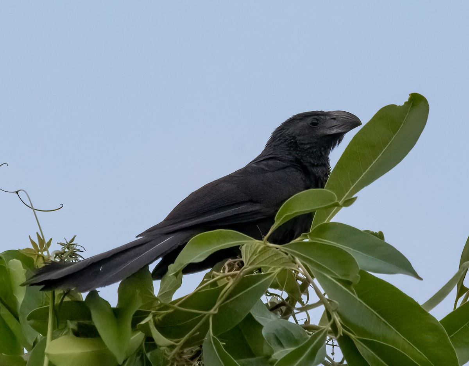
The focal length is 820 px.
Prompt: How long is the black bird at pixel (222, 206), as best you can tell? Roughly is fine.
Response: approx. 12 inches

Prompt: Say the depth of the black bird at pixel (222, 206). Roughly is fine.
Response: approx. 27 inches

